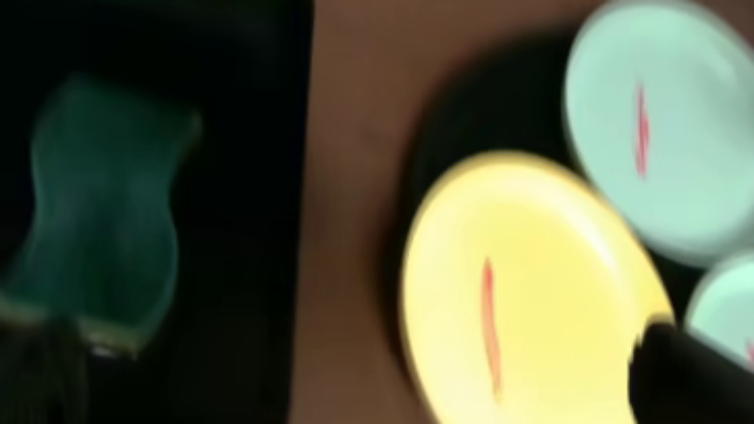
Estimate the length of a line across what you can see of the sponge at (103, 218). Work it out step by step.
True size: about 6.7 cm
Edge pixels: (33, 198), (177, 239)
Size in the image = sqrt((177 - 33)^2 + (239 - 198)^2) = 150 px
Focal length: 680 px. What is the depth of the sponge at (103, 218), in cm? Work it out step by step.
Distance from the camera = focal length * true size / size in the image = 680 * 6.7 / 150 = 30.4 cm
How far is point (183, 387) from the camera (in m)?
0.307
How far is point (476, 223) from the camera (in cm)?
38.6
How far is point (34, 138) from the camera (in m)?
0.317
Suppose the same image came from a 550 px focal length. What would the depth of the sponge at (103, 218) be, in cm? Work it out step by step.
Distance from the camera = focal length * true size / size in the image = 550 * 6.7 / 150 = 24.6 cm
